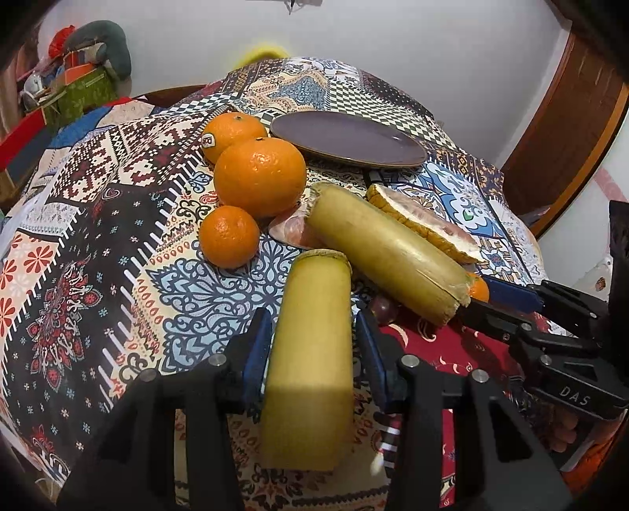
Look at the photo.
Prompt: Is it the case that pixel (493, 106) lies farther from the camera than pixel (174, 333)?
Response: yes

Prompt: closest to cam between pixel (347, 197) and pixel (229, 68)?
Response: pixel (347, 197)

Prompt: Less than 3.4 in from the camera: is that where pixel (184, 269) is?
Response: no

Prompt: How do pixel (374, 319) and pixel (241, 259) compare, which is closer to the camera?
Response: pixel (374, 319)

Prompt: How far is pixel (493, 106) to pixel (374, 319) in inches?
Response: 84.2 in

